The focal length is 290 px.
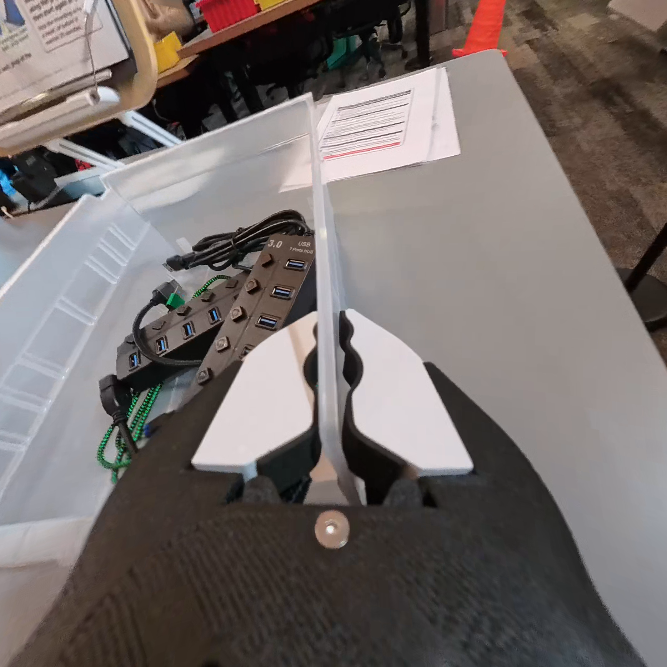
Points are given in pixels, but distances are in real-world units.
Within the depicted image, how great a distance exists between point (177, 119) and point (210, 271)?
2.159 m

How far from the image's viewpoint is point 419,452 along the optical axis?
68 millimetres

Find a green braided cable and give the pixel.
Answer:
(142,415)

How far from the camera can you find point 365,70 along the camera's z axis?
277.4 cm

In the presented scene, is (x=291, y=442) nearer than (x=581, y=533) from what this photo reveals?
Yes

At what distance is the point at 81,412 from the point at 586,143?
6.531ft

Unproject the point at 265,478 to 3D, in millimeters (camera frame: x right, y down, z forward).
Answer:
(-14, 31, 62)

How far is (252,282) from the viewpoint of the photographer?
18.9cm

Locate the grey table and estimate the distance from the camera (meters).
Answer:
(474,284), 0.208 meters

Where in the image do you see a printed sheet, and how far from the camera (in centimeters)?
[381,128], 38.8 centimeters

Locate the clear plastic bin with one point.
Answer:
(103, 284)

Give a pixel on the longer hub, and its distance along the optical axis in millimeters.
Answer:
(251, 314), 179 millimeters

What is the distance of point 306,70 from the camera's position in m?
1.875

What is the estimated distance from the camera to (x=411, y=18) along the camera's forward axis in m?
3.152

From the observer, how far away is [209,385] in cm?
8.6

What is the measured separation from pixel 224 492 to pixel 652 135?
2042 millimetres

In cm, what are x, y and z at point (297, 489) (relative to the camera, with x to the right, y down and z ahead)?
(-1.9, 8.1, 15.1)

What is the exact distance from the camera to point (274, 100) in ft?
8.787

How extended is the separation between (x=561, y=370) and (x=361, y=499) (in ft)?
0.433

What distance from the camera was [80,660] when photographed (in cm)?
3.8

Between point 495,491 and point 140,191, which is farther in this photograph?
point 140,191

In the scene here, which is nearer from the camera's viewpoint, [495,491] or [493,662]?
[493,662]
